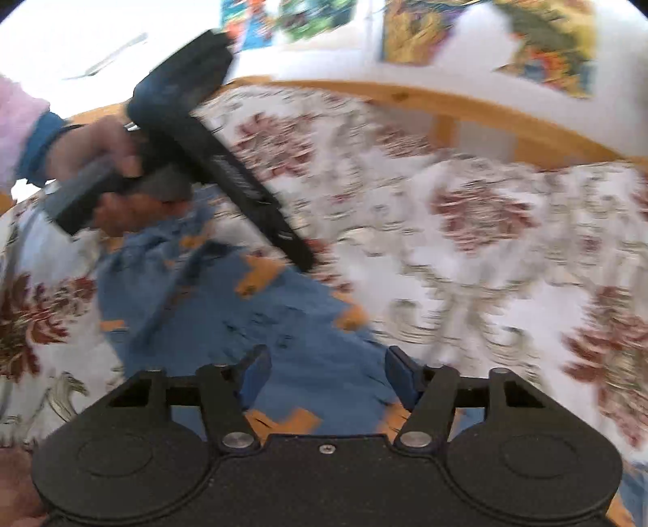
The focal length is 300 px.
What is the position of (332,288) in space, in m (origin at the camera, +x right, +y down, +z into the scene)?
(0.004, 0.009, 0.304)

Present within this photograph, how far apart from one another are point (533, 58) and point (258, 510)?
80.5cm

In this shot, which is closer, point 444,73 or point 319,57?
point 444,73

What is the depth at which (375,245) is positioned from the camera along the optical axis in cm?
37.3

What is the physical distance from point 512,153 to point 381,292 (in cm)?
50.0

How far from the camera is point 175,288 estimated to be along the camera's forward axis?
0.277 meters

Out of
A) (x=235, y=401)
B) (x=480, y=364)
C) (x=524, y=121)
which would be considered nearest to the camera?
(x=235, y=401)

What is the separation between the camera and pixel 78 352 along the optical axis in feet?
0.683

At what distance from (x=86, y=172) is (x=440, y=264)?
1.191 ft

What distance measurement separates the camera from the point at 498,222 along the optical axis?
35.7 cm

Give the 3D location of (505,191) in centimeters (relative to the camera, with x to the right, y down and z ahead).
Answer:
(29.5, -14.6, 42.8)

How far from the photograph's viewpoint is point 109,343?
22.3 cm

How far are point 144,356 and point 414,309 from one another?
0.247m

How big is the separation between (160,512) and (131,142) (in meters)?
0.210

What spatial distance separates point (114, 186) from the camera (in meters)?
0.167

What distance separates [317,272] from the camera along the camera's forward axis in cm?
33.3

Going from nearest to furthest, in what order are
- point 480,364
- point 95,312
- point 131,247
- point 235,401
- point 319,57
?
point 235,401
point 480,364
point 95,312
point 131,247
point 319,57

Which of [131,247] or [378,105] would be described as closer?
[131,247]

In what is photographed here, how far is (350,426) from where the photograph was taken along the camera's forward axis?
0.580 feet

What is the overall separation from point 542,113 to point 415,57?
0.324m

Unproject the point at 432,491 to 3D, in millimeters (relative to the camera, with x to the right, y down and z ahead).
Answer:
(18, 37, 41)

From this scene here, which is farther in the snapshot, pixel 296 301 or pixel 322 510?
pixel 296 301

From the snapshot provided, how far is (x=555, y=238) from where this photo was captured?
309 millimetres
